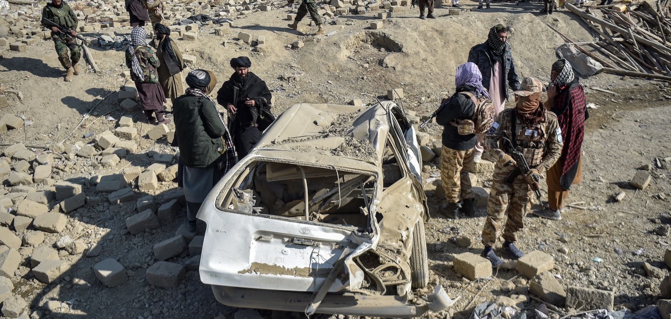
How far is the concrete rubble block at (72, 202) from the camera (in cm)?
530.1
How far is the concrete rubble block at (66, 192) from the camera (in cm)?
547.3
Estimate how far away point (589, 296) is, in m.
3.332
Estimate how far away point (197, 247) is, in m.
4.410
